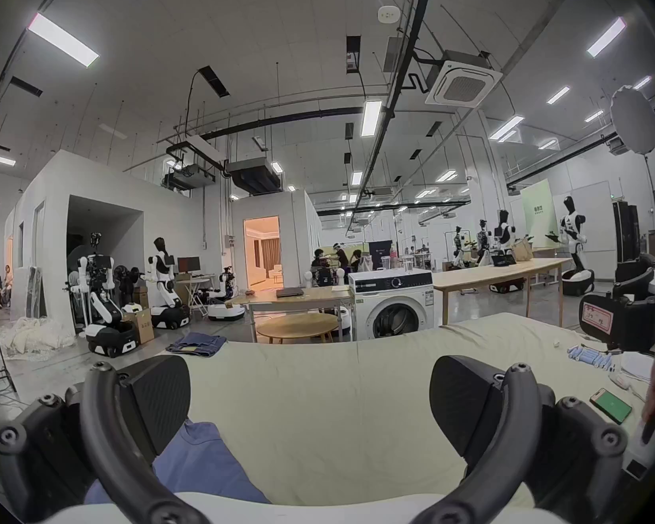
Prompt: For this image, determine the depth of the spot at pixel (x=240, y=53). Answer in feet.
Response: 9.9 feet

Prompt: Depth to the spot at pixel (x=114, y=316), please. Answer in feet.
Response: 6.1 feet

Prompt: How far is the spot at pixel (x=487, y=186) located from the spot at pixel (x=218, y=385)? Answer in feet.
Response: 24.9 feet

Prompt: Could you estimate how far the spot at pixel (x=143, y=80) is from the camera? Answer in feet.
Response: 8.9 feet

Prompt: What's the camera's distance to the spot at pixel (x=487, y=186)? Answer in feet.
Response: 18.0 feet

Prompt: Of the spot at pixel (x=474, y=315) and the spot at pixel (x=218, y=385), which one is farther from the camera?
Response: the spot at pixel (x=474, y=315)

